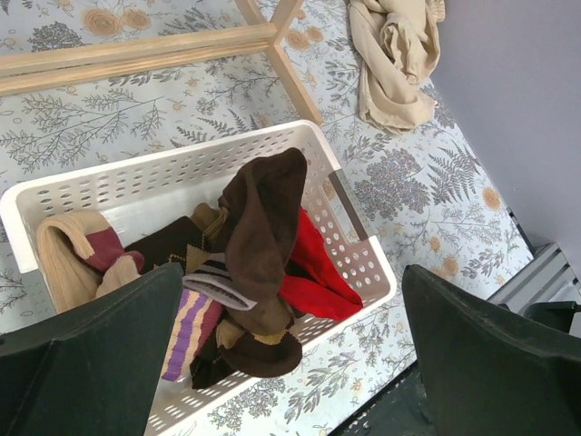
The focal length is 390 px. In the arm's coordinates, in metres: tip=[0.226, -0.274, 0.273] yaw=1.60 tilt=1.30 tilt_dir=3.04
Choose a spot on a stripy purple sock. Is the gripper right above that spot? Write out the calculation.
Stripy purple sock: pixel (193, 322)
Spot straight below the gripper: (186, 332)
Error right in the picture ≈ 0.005 m
Error up in the picture ≈ 0.008 m
Picture right, in the arm's axes = (cos(yaw), sin(yaw)) = (cos(1.60), sin(1.60)) = (-0.029, 1.000)
Picture up, in the arm's axes = (-sin(yaw), cos(yaw)) = (-1.000, -0.029)
Move = error right · picture right + error up · picture up = 0.005 · (-0.029, 1.000) + 0.008 · (-1.000, -0.029) = (-0.008, 0.005) m
Target = tip + move = (0.226, -0.274) + (-0.008, 0.005) = (0.218, -0.269) m
Length of the move = √((-0.008)² + 0.005²) = 0.009 m
Lined up (within 0.02 m)? 0.009 < 0.02, so yes
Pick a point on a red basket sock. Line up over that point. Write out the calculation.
Red basket sock: pixel (316, 272)
Spot straight below the gripper: (186, 332)
Error right in the picture ≈ 0.121 m
Error up in the picture ≈ 0.064 m
Picture right, in the arm's axes = (cos(yaw), sin(yaw)) = (cos(1.60), sin(1.60)) = (-0.029, 1.000)
Picture up, in the arm's axes = (-sin(yaw), cos(yaw)) = (-1.000, -0.029)
Move = error right · picture right + error up · picture up = 0.121 · (-0.029, 1.000) + 0.064 · (-1.000, -0.029) = (-0.068, 0.119) m
Target = tip + move = (0.226, -0.274) + (-0.068, 0.119) = (0.158, -0.155) m
Length of the move = √((-0.068)² + 0.119²) = 0.137 m
Lined up to begin with (within 0.02 m)? 0.137 ≥ 0.02, so no
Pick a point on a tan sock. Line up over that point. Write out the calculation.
Tan sock: pixel (66, 254)
Spot straight below the gripper: (186, 332)
Error right in the picture ≈ -0.098 m
Error up in the picture ≈ 0.053 m
Picture right, in the arm's axes = (cos(yaw), sin(yaw)) = (cos(1.60), sin(1.60)) = (-0.029, 1.000)
Picture up, in the arm's axes = (-sin(yaw), cos(yaw)) = (-1.000, -0.029)
Move = error right · picture right + error up · picture up = -0.098 · (-0.029, 1.000) + 0.053 · (-1.000, -0.029) = (-0.050, -0.100) m
Target = tip + move = (0.226, -0.274) + (-0.050, -0.100) = (0.176, -0.374) m
Length of the move = √((-0.050)² + (-0.100)²) = 0.112 m
Lined up to begin with (within 0.02 m)? 0.112 ≥ 0.02, so no
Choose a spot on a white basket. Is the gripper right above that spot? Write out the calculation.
White basket: pixel (139, 173)
Spot straight below the gripper: (186, 332)
Error right in the picture ≈ -0.057 m
Error up in the picture ≈ 0.132 m
Picture right, in the arm's axes = (cos(yaw), sin(yaw)) = (cos(1.60), sin(1.60)) = (-0.029, 1.000)
Picture up, in the arm's axes = (-sin(yaw), cos(yaw)) = (-1.000, -0.029)
Move = error right · picture right + error up · picture up = -0.057 · (-0.029, 1.000) + 0.132 · (-1.000, -0.029) = (-0.130, -0.061) m
Target = tip + move = (0.226, -0.274) + (-0.130, -0.061) = (0.096, -0.335) m
Length of the move = √((-0.130)² + (-0.061)²) = 0.144 m
Lined up (within 0.02 m)? 0.144 ≥ 0.02, so no
